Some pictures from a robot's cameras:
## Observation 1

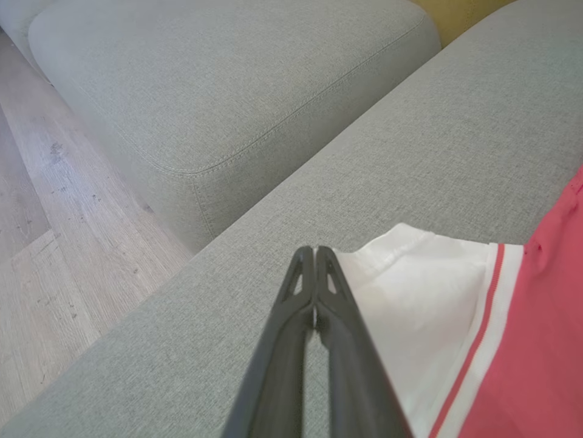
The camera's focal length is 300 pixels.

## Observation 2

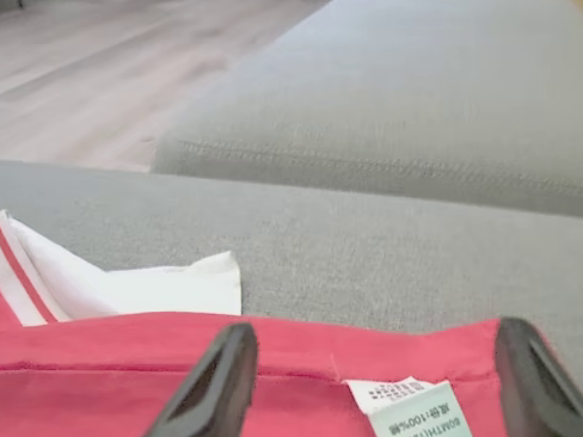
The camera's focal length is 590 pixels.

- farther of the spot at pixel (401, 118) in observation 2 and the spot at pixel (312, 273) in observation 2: The spot at pixel (401, 118) in observation 2
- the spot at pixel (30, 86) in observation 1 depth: 1503 millimetres
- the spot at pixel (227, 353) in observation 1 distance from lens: 188 millimetres
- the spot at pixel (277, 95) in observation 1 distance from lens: 404 millimetres
